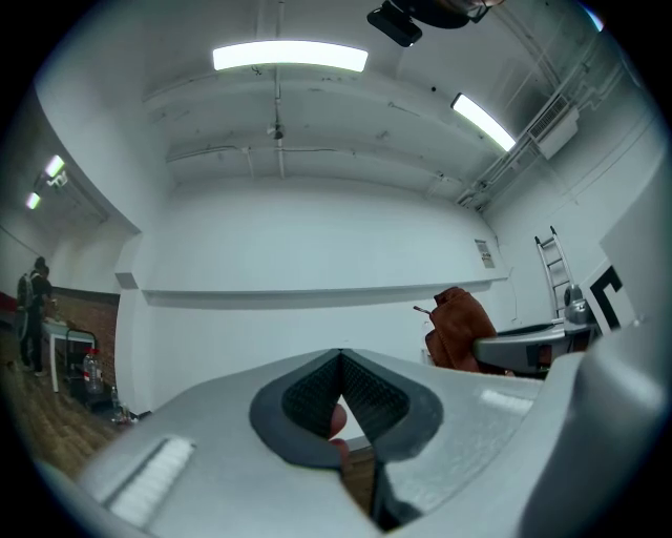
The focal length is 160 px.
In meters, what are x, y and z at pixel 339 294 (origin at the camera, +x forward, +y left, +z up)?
(1.559, -0.020, -0.257)

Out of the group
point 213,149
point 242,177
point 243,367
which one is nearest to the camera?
point 243,367

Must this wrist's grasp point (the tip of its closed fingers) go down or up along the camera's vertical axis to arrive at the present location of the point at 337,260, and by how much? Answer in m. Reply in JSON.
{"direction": "up", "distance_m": 0.141}

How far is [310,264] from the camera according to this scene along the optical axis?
4.820ft

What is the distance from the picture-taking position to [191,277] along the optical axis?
1193 millimetres

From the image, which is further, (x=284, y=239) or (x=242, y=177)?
(x=242, y=177)

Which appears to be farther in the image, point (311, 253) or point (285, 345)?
point (311, 253)

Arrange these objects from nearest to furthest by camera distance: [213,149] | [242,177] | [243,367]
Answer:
1. [243,367]
2. [213,149]
3. [242,177]

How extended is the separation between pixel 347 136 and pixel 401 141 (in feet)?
2.330

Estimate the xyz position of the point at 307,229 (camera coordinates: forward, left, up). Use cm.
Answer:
(160.1, 31.8, 41.1)

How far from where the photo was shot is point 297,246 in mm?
1513

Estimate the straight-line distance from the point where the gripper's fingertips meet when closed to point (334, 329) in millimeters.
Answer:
1412

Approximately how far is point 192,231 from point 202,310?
34.11 inches

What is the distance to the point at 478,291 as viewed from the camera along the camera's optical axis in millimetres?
1895

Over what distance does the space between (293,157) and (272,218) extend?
0.806 meters

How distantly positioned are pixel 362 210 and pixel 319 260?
0.849 meters

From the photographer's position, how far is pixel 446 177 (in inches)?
72.01

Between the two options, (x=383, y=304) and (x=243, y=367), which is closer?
(x=243, y=367)

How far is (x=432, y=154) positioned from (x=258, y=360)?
10.538 feet

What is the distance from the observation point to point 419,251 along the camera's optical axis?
177.0 cm

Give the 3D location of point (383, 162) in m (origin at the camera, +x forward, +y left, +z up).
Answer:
(1.750, -0.587, 1.362)

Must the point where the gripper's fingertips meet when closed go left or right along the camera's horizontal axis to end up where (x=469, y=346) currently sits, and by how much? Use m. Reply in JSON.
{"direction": "right", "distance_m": 0.154}

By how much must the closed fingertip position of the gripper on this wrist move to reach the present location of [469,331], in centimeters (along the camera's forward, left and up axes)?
(4.4, -15.5, -2.4)

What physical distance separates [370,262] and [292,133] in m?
1.751

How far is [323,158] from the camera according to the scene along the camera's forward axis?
1.673 m

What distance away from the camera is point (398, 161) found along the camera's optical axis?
67.28 inches

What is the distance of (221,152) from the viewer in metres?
1.359
